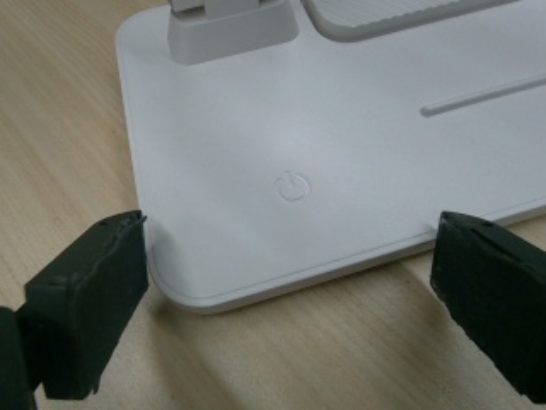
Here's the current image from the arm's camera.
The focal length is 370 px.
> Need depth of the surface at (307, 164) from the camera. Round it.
Approx. 0.11 metres
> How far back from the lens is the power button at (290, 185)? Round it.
Approx. 0.11 metres
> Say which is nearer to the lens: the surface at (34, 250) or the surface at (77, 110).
The surface at (34, 250)
